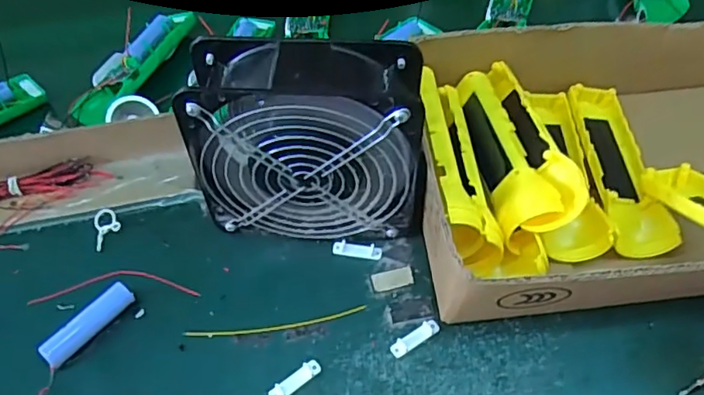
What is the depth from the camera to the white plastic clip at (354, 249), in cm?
42.9
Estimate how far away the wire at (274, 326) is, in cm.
39.5
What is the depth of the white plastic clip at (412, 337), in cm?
38.6
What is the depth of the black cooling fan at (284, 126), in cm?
39.5
